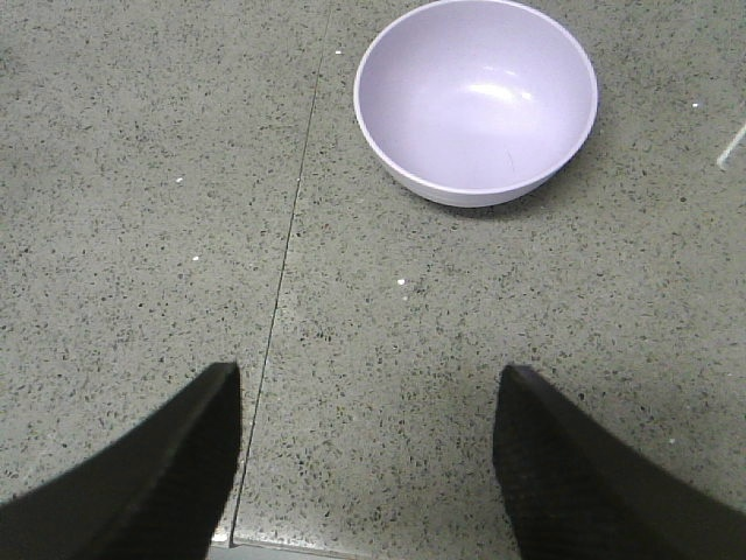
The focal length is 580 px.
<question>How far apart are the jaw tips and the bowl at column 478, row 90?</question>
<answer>30.1 cm</answer>
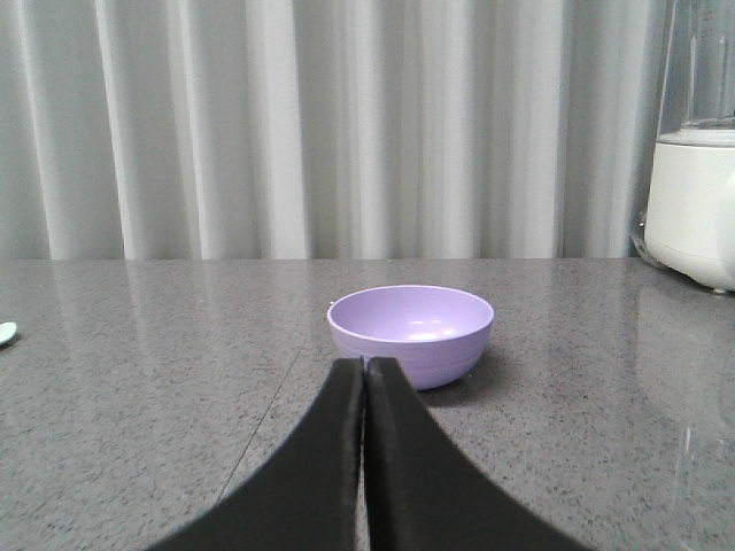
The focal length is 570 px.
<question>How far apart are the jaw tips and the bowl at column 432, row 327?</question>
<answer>40.0 cm</answer>
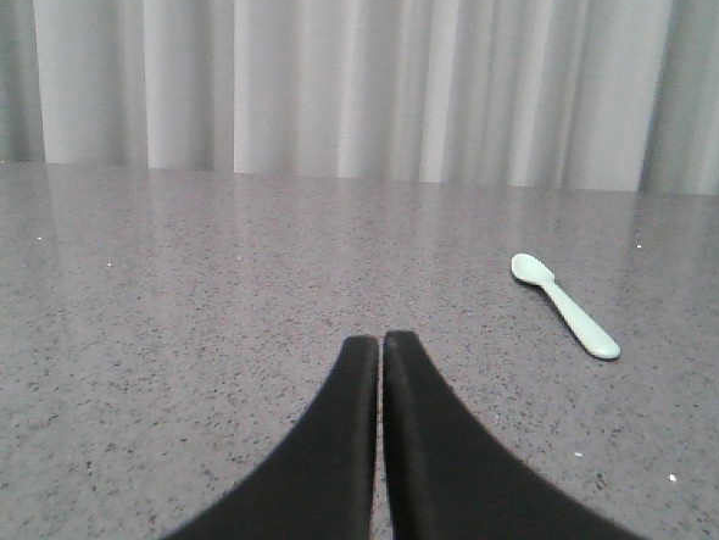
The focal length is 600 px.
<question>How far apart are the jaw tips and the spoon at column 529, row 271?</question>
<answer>41.5 cm</answer>
